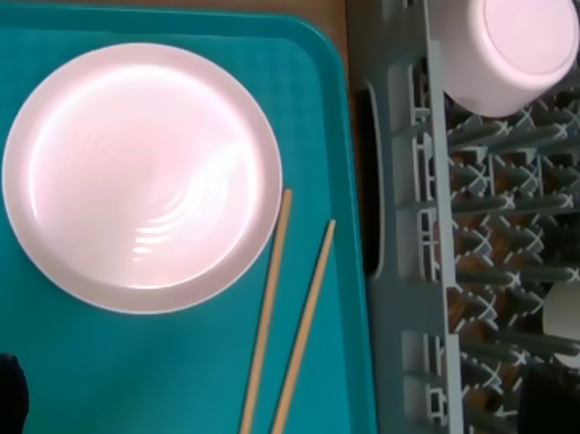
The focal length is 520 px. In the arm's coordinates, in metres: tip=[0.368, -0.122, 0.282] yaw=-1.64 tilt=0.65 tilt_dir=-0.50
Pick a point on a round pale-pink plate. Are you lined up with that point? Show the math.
Round pale-pink plate: pixel (143, 181)
Spot straight below the gripper: (149, 295)
Gap right in the image: about -0.008 m
Gap up in the image: about 0.081 m
Image right, in the arm's axes = (cos(yaw), sin(yaw)) = (cos(-1.64), sin(-1.64)) = (-0.069, -0.998)
Image up, in the arm's axes = (-sin(yaw), cos(yaw)) = (0.998, -0.069)
Move = gap right * image right + gap up * image up = -0.008 * (-0.069, -0.998) + 0.081 * (0.998, -0.069) = (0.081, 0.002) m
Target = tip + move = (0.368, -0.122) + (0.081, 0.002) = (0.449, -0.120) m
Distance to move = sqrt(0.081^2 + 0.002^2) = 0.081 m
Lined up (within 0.02 m)? 0.081 >= 0.02, so no
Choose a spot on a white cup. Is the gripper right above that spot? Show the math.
White cup: pixel (502, 8)
Spot straight below the gripper: (149, 295)
Gap right in the image: about 0.226 m
Gap up in the image: about 0.202 m
Image right, in the arm's axes = (cos(yaw), sin(yaw)) = (cos(-1.64), sin(-1.64)) = (-0.069, -0.998)
Image up, in the arm's axes = (-sin(yaw), cos(yaw)) = (0.998, -0.069)
Move = gap right * image right + gap up * image up = 0.226 * (-0.069, -0.998) + 0.202 * (0.998, -0.069) = (0.186, -0.239) m
Target = tip + move = (0.368, -0.122) + (0.186, -0.239) = (0.554, -0.361) m
Distance to move = sqrt(0.186^2 + (-0.239)^2) = 0.303 m
Lined up (within 0.02 m)? 0.303 >= 0.02, so no
